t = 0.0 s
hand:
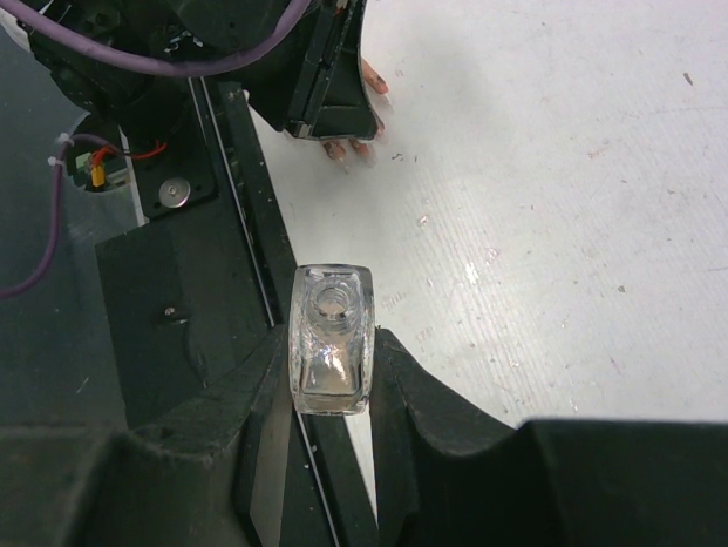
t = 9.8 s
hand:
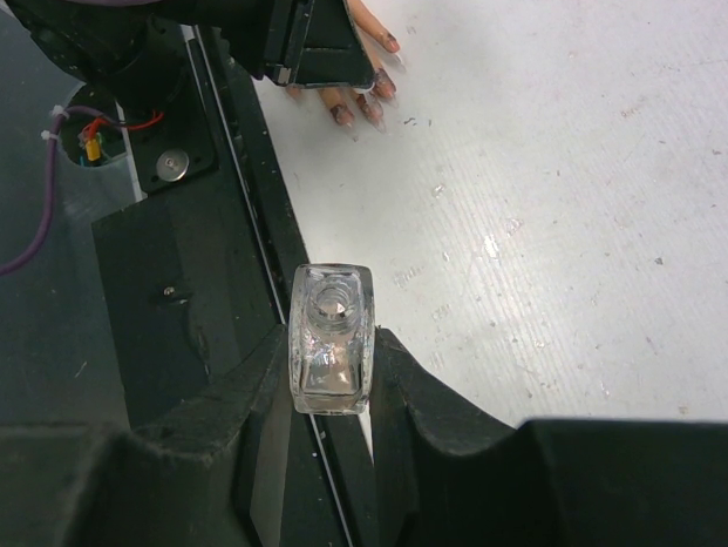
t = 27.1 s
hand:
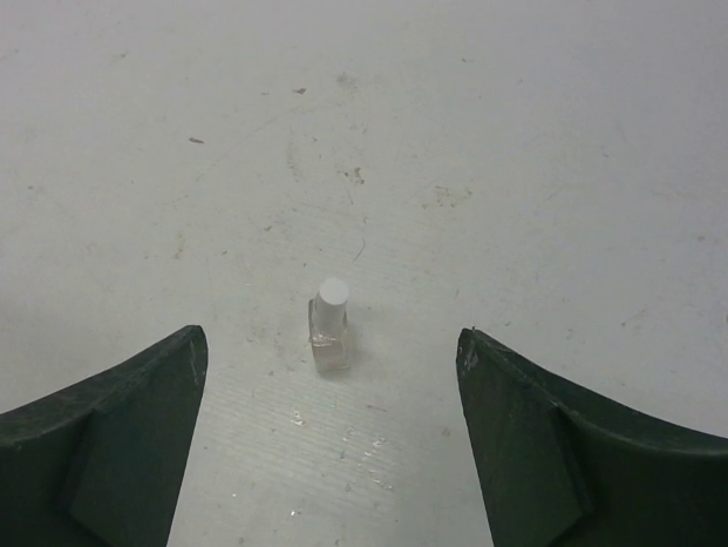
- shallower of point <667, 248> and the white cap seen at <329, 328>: white cap seen at <329, 328>
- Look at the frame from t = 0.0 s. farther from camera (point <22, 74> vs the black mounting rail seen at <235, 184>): point <22, 74>
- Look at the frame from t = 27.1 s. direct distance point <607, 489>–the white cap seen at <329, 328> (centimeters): 20.2
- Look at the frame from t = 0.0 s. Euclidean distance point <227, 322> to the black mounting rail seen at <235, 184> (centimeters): 12.5
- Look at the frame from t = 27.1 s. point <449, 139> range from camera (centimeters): 38.7
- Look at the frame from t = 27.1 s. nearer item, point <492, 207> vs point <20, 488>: point <20, 488>
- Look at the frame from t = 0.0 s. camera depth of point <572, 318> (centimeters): 37.5
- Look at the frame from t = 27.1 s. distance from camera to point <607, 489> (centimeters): 6.9
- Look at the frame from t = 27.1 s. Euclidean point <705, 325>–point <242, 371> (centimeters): 28.2
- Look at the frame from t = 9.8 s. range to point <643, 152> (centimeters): 35.9
